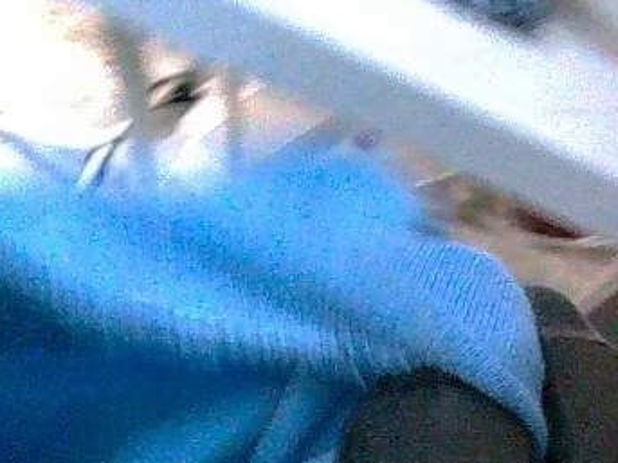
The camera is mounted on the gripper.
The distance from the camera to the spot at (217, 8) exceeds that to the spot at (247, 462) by 28.1 centimetres.
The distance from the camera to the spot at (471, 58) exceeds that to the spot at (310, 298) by 36.5 centimetres.
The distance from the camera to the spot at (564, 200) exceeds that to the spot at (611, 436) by 35.9 centimetres.
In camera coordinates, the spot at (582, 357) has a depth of 6.9 centimetres.
